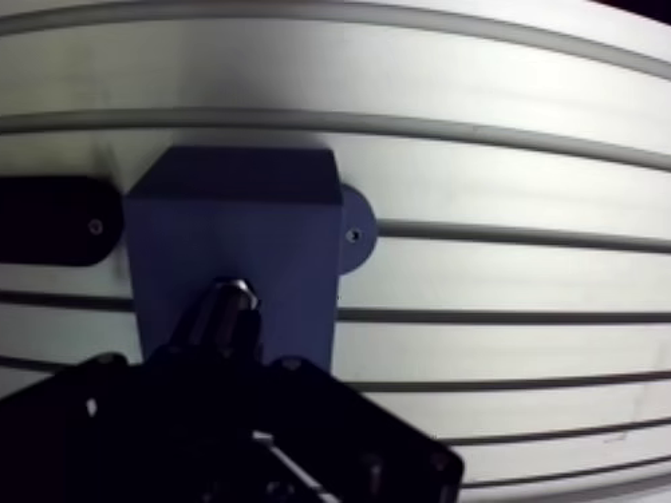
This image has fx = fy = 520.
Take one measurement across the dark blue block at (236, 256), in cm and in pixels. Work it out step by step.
Actual size: about 7.3 cm
Edge pixels: (129, 253), (339, 259)
Apparent size = sqrt((339 - 129)^2 + (259 - 253)^2) = 210 px
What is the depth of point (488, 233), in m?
0.252
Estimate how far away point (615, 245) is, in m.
0.256
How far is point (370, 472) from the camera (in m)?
0.093
